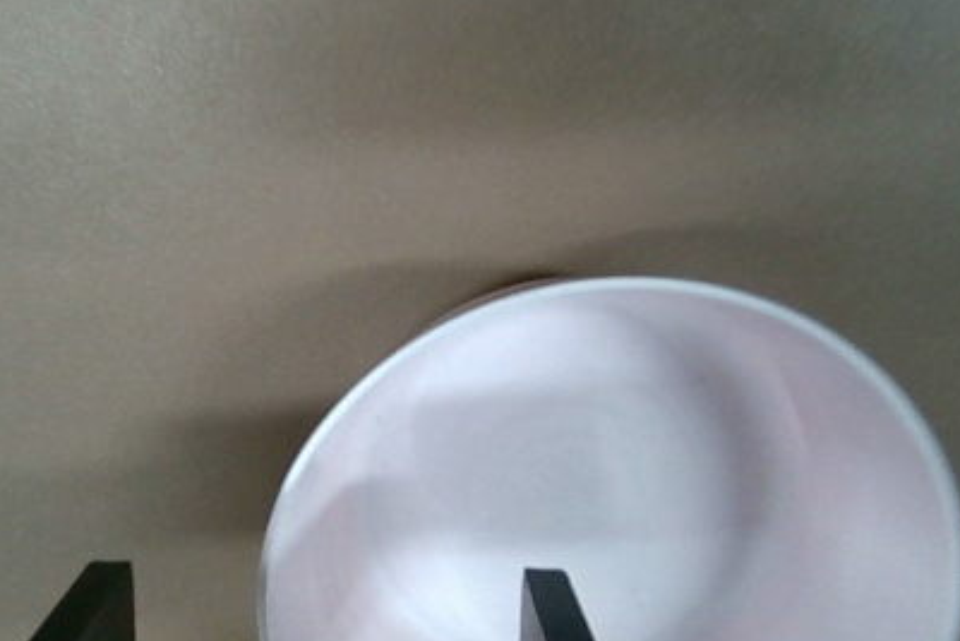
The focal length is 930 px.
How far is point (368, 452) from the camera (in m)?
0.192
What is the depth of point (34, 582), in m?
0.201
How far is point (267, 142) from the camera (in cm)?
17.8
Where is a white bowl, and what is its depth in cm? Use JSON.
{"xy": [678, 442], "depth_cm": 19.2}
